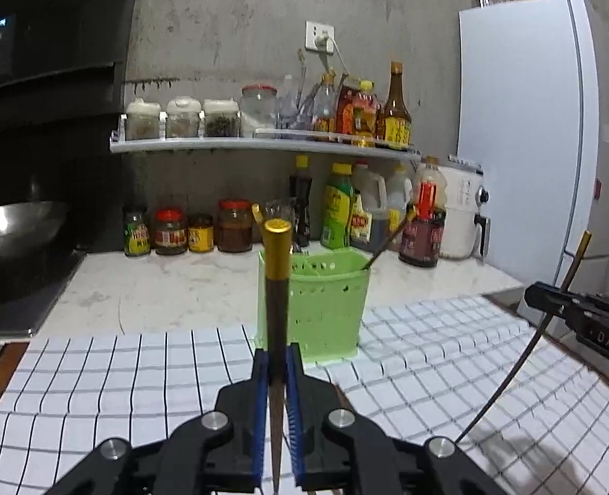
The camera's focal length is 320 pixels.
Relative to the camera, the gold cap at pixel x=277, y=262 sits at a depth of 8.4 centimeters.
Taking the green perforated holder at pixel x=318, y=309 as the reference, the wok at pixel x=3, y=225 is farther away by 14.3 centimeters.
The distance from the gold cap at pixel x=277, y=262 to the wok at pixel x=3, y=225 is 86.2 centimeters.
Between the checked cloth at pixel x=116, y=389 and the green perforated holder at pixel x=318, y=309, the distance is 26.5 centimeters.
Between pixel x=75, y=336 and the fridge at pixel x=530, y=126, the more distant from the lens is the fridge at pixel x=530, y=126.
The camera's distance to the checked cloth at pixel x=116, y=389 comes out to 29.9 centimeters.
